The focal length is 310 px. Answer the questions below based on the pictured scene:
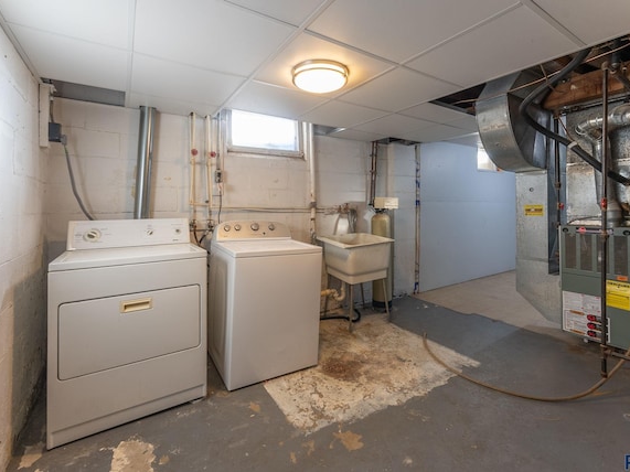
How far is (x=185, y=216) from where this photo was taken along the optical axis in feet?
9.01

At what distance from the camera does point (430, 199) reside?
441 centimetres

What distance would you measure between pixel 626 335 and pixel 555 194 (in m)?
1.28

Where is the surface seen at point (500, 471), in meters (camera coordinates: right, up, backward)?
(0.85, -1.08, -1.40)

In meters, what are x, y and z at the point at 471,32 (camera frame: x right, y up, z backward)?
(0.76, 0.99, -1.48)

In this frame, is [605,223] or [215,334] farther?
[215,334]

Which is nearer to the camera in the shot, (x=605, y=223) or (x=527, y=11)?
(x=527, y=11)

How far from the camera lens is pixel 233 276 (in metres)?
2.02

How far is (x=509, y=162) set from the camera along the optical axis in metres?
2.69

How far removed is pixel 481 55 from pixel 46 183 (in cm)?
297

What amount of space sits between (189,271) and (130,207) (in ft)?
3.47

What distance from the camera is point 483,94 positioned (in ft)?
8.00

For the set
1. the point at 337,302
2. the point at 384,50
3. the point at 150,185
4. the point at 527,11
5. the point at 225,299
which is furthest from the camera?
the point at 337,302

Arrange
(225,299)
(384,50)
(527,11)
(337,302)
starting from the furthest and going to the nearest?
(337,302) → (225,299) → (384,50) → (527,11)

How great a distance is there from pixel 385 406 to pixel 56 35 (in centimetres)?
265

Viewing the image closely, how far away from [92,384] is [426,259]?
392 centimetres

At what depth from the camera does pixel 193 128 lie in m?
2.71

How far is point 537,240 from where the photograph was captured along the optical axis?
283 cm

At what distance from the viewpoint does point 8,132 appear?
1.50 meters

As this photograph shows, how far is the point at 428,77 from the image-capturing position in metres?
1.98

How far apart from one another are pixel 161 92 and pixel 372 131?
6.59 ft

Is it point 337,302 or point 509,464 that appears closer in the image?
point 509,464

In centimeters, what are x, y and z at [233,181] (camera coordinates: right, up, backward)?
(-77, 52, -294)
